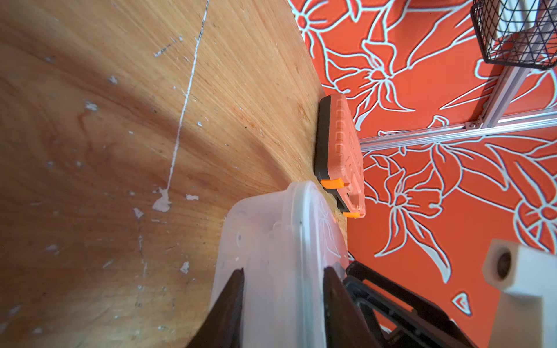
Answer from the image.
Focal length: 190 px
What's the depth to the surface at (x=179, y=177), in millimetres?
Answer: I'd say 131 mm.
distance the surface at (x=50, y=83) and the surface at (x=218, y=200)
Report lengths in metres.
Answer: About 0.107 m apart.
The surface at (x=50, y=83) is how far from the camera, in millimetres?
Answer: 83 mm from the camera.
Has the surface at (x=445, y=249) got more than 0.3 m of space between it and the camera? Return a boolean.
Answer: True
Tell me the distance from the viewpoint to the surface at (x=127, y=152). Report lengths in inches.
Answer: About 4.2 in from the camera.
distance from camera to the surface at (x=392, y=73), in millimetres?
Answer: Approximately 481 mm.
